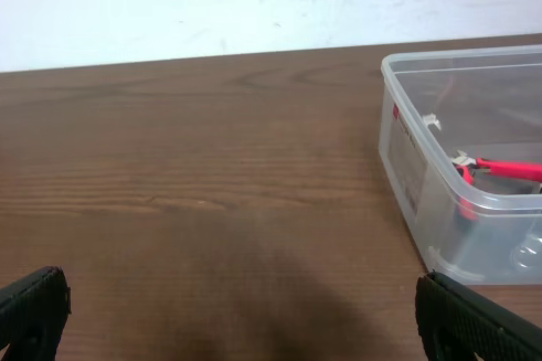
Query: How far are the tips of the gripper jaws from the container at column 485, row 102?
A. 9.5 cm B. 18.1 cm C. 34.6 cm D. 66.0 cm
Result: C
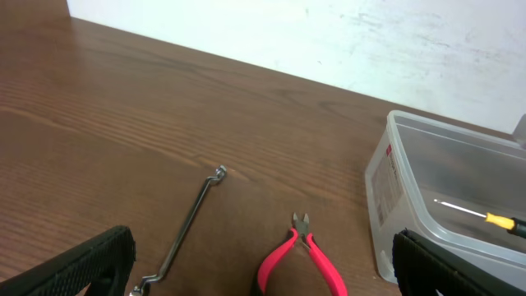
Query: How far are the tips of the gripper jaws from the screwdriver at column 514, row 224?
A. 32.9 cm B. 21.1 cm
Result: A
